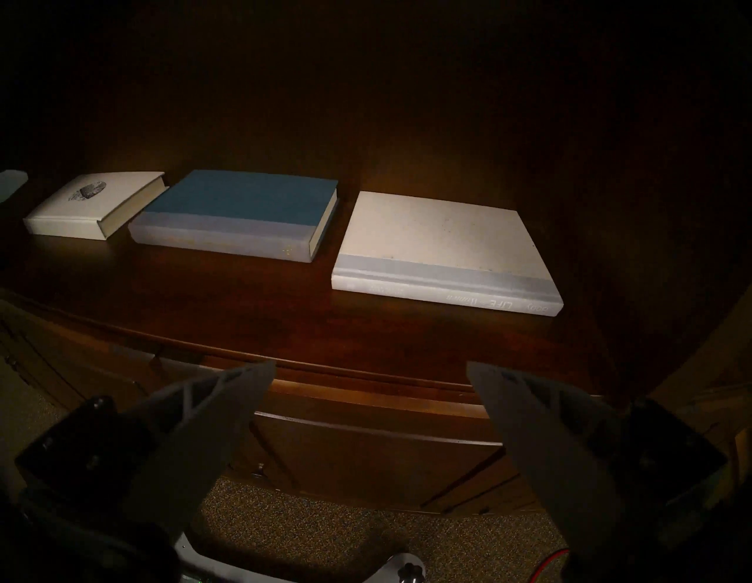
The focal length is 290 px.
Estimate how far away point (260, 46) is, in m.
0.303
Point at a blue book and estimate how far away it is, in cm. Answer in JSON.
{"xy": [241, 213], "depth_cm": 33.8}
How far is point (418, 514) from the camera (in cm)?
74.3
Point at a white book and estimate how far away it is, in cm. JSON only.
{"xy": [445, 251], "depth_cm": 32.2}
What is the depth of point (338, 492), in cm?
56.5
